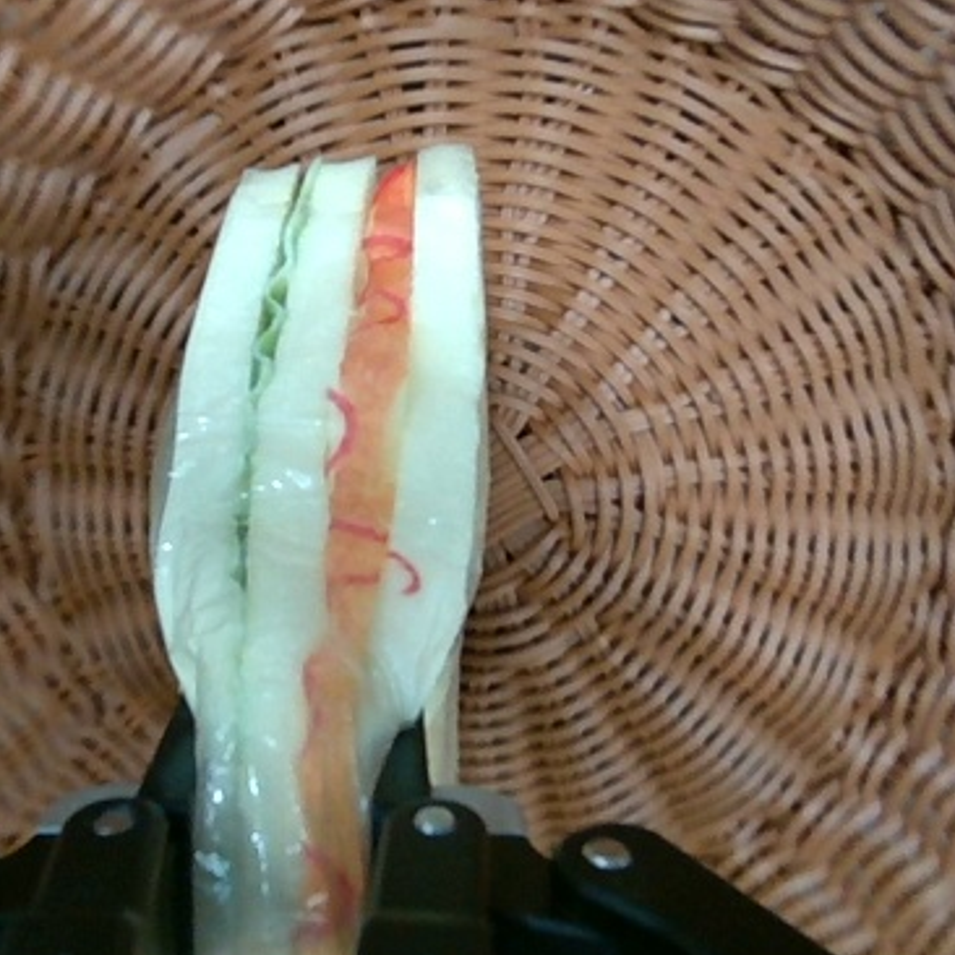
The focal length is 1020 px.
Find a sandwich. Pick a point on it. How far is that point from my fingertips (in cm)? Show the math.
Where the fingertips would meet: pixel (305, 742), depth: about 16.3 cm
Sandwich: pixel (322, 562), depth: about 14.7 cm
Forward = object depth - fingertip depth = 14.7 - 16.3 = -1.6 cm
Right of the fingertips: about 0.4 cm
Down from the fingertips: about -3.1 cm
Straight-line distance = sqrt(forward^2 + right^2 + down^2) = sqrt((-1.6)^2 + 0.4^2 + (-3.1)^2) = 3.5 cm
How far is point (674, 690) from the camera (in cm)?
24.0
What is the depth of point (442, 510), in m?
0.15
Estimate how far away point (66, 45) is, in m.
0.20
